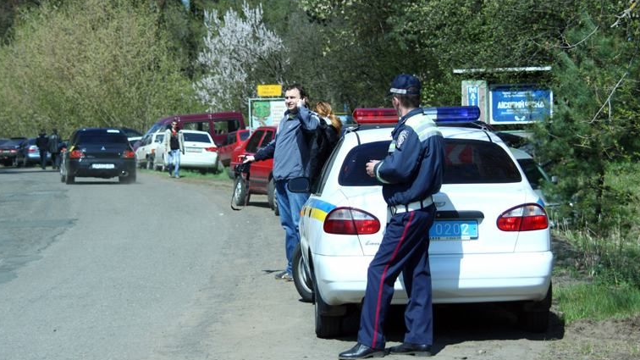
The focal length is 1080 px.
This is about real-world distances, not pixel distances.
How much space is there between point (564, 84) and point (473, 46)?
358 centimetres

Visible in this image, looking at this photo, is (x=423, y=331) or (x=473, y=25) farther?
(x=473, y=25)

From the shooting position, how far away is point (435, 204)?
744 centimetres

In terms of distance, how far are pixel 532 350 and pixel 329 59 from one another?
99.1 ft

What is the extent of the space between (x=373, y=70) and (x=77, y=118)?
105ft

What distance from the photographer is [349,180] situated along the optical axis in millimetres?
7884

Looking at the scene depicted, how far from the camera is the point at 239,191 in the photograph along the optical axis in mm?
17075

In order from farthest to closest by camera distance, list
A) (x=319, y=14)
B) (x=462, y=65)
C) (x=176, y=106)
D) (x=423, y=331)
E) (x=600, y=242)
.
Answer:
(x=176, y=106), (x=319, y=14), (x=462, y=65), (x=600, y=242), (x=423, y=331)

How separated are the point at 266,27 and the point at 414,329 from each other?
4819 cm

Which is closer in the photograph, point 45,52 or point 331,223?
point 331,223

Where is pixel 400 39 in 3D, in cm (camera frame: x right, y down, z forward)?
(206, -359, 2756)

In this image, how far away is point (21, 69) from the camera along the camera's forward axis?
214 feet

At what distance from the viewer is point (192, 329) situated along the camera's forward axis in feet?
28.2

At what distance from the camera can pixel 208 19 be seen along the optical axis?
188 feet

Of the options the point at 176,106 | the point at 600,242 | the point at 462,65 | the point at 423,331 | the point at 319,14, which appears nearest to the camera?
the point at 423,331

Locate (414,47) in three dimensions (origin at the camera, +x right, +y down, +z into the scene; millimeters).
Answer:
(2552, -3571, 29186)

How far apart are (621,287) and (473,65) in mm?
5402

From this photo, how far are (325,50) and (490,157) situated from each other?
2374cm

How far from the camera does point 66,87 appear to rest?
6132 centimetres

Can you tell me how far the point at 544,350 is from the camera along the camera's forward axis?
7.47 metres

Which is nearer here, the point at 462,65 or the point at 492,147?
the point at 492,147

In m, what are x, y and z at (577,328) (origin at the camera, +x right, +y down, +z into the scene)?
(1.96, 1.12, 8.20)

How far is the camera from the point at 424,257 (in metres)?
7.26
